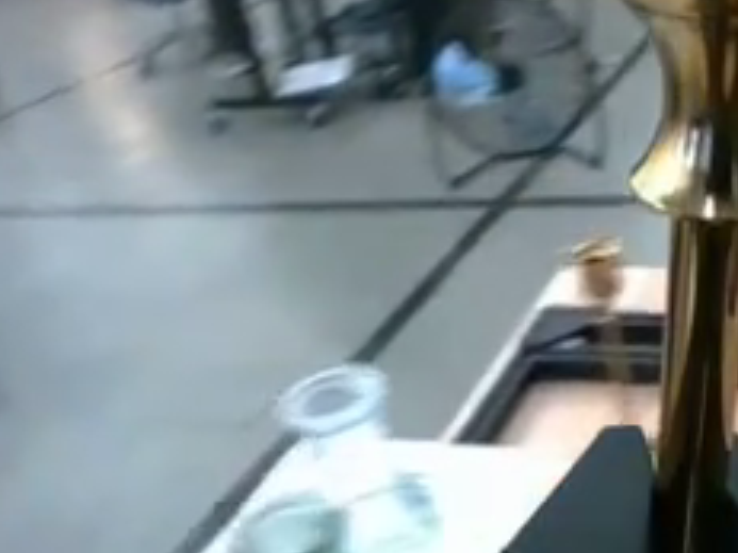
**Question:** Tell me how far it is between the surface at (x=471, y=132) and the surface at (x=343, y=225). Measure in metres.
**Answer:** 0.72

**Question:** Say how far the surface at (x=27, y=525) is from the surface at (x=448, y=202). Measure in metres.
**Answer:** 1.62

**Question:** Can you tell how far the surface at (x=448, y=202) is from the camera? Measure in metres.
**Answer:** 3.43

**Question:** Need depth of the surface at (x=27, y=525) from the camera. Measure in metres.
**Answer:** 2.42

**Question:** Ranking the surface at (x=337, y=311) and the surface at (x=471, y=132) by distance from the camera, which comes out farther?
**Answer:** surface at (x=471, y=132)

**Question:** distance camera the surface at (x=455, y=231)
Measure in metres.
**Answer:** 3.22

